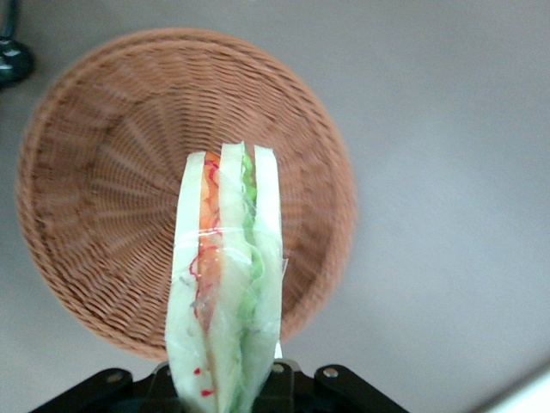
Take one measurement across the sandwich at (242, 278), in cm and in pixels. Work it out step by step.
Real size ≈ 3.9 cm
Edges: (171, 275), (282, 280)
Size in pixels = √((282 - 171)² + (280 - 275)²) = 111 px
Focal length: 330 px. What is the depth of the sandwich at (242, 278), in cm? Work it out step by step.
Distance from the camera = focal length × real size / size in pixels = 330 × 3.9 / 111 = 11.6 cm
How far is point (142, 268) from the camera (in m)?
0.338
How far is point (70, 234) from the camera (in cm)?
31.4
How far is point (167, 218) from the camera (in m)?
0.334
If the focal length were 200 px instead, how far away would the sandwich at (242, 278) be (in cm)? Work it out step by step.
Distance from the camera = focal length × real size / size in pixels = 200 × 3.9 / 111 = 7.0 cm
